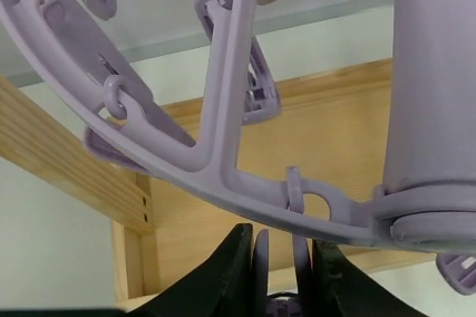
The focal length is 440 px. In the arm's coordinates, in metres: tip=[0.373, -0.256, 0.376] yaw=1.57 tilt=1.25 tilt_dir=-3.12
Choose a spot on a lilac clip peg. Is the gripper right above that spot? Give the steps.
Lilac clip peg: at (283, 304)
Going straight down, the gripper lands at: (280, 236)
Gap right in the image ≈ 0.003 m
Gap up in the image ≈ -0.025 m
Image right, in the arm's axes = (cos(yaw), sin(yaw)) = (cos(1.57), sin(1.57)) = (0.001, 1.000)
Image up, in the arm's axes = (-sin(yaw), cos(yaw)) = (-1.000, 0.001)
Move = gap right × image right + gap up × image up = 0.003 × (0.001, 1.000) + (-0.025) × (-1.000, 0.001) = (0.025, 0.003) m
Target = tip + move = (0.373, -0.256) + (0.025, 0.003) = (0.398, -0.253) m
Length of the move = √(0.025² + 0.003²) = 0.025 m
Lined up (within 0.02 m)? 0.025 ≥ 0.02, so no
